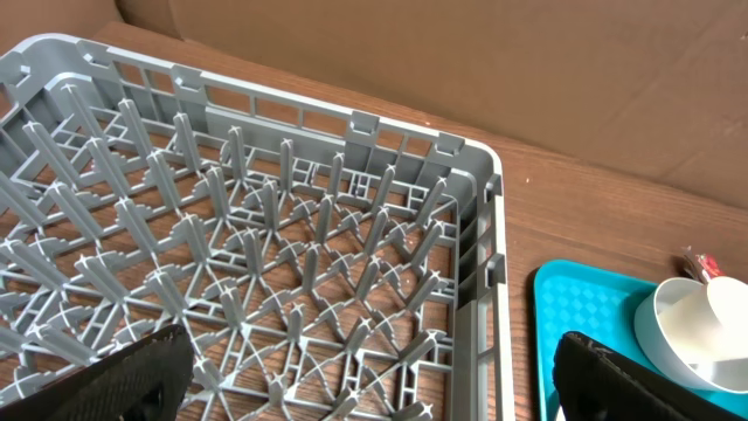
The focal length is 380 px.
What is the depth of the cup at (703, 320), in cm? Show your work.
Actual size ≈ 8.3 cm
Endpoints: (703, 285), (703, 363)
Size in pixels = 363 − 285 = 78 px
Depth = focal length × actual size ÷ size in pixels = 380 × 8.3 ÷ 78 = 40.4 cm
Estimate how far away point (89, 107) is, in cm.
44.4
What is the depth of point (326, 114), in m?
0.41
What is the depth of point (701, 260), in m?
0.51
